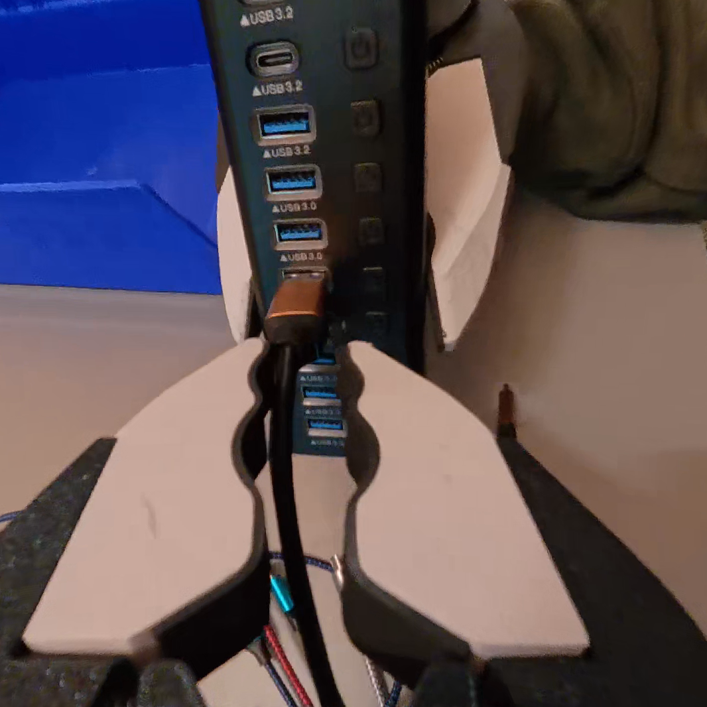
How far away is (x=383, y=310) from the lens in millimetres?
153

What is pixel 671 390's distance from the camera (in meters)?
0.243

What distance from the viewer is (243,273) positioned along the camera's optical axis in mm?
171

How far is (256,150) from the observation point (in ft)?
0.441

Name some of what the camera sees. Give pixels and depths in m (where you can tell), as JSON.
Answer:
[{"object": "copper-coloured plug", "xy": [294, 307], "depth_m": 0.136}, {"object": "black cable", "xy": [287, 479]}, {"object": "black USB hub", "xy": [314, 66], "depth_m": 0.123}]

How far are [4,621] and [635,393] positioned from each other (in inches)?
9.74

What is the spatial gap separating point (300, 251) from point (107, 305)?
21.8 centimetres

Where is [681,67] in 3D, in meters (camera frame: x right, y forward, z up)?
(0.128, 0.234, 0.112)

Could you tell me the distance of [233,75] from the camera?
12.6 centimetres

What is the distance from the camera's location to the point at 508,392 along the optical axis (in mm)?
251

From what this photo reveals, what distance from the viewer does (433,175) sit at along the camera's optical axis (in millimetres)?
168

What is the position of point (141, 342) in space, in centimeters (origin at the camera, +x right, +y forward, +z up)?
(-12.4, 30.1, 0.5)

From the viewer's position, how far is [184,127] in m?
0.368

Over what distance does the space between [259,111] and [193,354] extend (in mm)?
185
